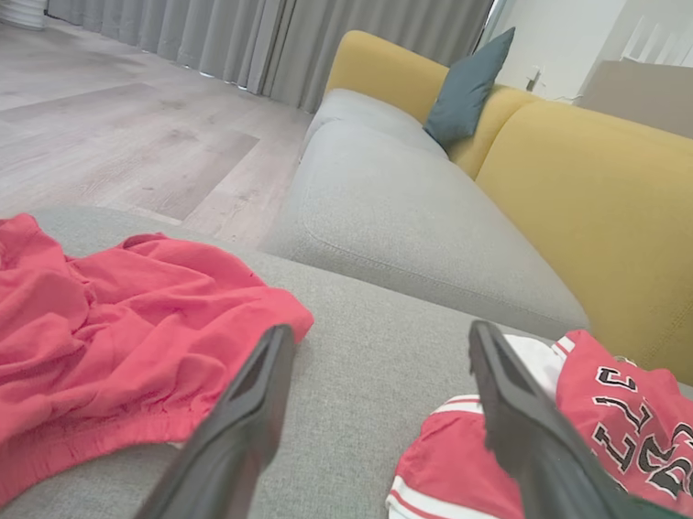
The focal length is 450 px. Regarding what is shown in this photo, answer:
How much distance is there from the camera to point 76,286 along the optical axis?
10.28 inches

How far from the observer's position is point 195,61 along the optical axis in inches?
138.78

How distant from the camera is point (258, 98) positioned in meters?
3.392

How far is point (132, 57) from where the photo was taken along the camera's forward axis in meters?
3.112

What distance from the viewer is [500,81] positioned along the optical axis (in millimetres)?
2685

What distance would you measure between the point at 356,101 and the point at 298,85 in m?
1.557

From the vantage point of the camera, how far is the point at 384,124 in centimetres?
178.4

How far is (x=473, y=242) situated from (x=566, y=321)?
20.6 cm

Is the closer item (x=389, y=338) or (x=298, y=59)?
(x=389, y=338)

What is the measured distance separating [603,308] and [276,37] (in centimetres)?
334.1

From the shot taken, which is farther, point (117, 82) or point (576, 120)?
point (117, 82)

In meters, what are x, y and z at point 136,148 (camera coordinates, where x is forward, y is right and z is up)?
(1.665, -0.740, 0.389)

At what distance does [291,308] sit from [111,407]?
0.426 feet

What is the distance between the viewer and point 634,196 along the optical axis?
815 mm

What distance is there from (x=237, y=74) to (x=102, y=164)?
2.386 metres

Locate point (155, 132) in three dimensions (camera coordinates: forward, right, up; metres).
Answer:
(1.904, -0.767, 0.511)

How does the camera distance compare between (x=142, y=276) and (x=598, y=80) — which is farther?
(x=598, y=80)

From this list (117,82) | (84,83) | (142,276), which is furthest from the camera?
(117,82)

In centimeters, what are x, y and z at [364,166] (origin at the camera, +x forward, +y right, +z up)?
(100.5, 4.1, 20.4)

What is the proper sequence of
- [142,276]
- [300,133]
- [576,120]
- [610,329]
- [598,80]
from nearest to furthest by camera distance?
1. [142,276]
2. [610,329]
3. [576,120]
4. [598,80]
5. [300,133]

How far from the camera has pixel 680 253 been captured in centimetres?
66.6

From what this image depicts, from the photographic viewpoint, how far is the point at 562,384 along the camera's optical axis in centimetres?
33.0

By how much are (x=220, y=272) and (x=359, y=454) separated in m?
0.181
